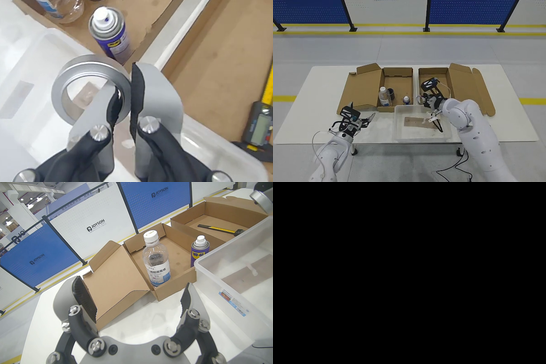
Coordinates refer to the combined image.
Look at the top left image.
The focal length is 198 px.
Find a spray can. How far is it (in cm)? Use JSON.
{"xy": [108, 36], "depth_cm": 23.2}
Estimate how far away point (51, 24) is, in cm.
27.9
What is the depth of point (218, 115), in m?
0.282
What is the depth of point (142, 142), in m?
0.087
